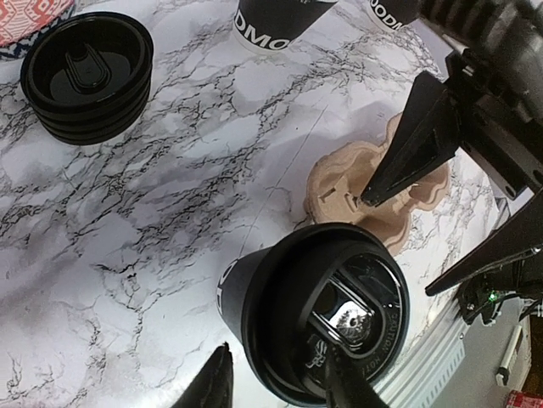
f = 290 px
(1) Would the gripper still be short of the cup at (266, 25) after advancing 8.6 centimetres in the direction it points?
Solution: yes
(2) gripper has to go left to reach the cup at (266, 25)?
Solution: yes
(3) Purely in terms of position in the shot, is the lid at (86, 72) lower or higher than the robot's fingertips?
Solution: higher
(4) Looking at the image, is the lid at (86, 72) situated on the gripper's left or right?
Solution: left
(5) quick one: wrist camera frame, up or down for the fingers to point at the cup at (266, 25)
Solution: up
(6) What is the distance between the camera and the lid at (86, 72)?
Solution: approximately 14.6 centimetres
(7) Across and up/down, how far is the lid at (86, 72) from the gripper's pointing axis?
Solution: left 12.8 centimetres, up 10.9 centimetres
